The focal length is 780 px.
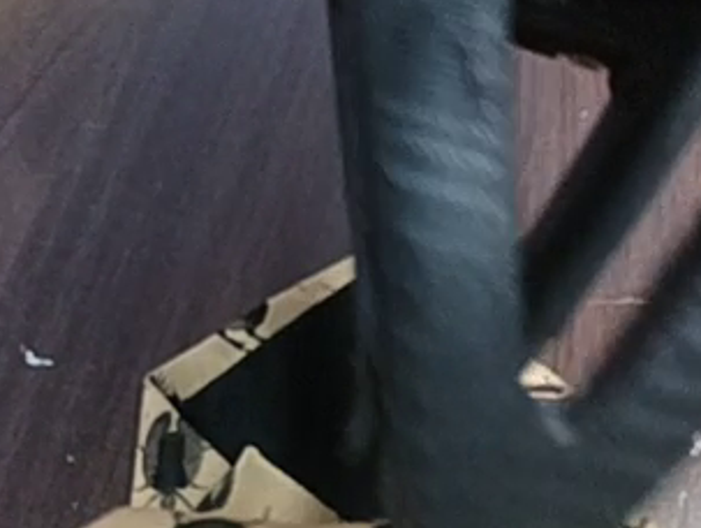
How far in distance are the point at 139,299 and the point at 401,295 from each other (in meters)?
0.112

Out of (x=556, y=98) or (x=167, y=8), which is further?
(x=167, y=8)

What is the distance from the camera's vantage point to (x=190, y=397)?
0.427 feet

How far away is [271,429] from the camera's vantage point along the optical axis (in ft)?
0.414

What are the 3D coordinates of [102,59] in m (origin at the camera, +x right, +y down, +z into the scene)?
(-0.071, -0.058, 0.209)

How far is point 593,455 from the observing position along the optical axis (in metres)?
0.055

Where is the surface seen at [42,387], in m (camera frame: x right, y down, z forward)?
(-0.059, 0.024, 0.141)

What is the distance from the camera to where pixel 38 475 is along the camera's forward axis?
129 millimetres

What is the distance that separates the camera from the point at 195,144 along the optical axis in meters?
0.184

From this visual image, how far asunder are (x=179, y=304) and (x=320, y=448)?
0.152 ft

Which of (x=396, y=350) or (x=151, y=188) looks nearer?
(x=396, y=350)

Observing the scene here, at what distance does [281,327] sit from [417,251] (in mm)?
91

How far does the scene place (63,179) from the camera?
0.583 feet

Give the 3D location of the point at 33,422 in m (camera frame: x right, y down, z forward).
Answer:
(-0.059, 0.029, 0.136)

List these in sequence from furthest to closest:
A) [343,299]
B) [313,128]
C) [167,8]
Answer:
[167,8], [313,128], [343,299]

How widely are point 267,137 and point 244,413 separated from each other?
0.260 feet

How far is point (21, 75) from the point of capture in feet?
0.679

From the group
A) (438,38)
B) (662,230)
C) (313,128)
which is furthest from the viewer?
(313,128)

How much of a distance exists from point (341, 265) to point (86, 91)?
95 millimetres

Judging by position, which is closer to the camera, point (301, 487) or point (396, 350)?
point (396, 350)

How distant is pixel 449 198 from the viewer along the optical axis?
0.051 meters

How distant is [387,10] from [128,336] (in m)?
0.114

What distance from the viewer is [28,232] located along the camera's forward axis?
0.167 meters
